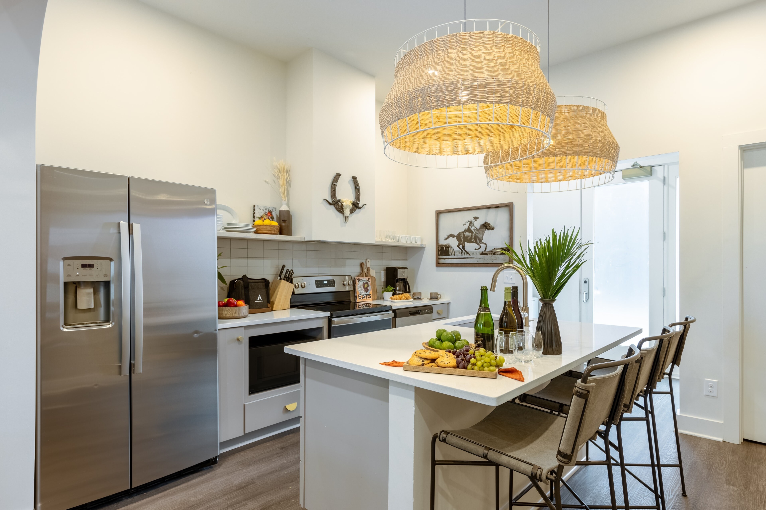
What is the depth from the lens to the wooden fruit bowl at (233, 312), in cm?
289.8
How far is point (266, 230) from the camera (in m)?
3.490
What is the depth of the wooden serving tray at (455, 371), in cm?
153.0
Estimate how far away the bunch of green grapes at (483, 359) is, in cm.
154.9
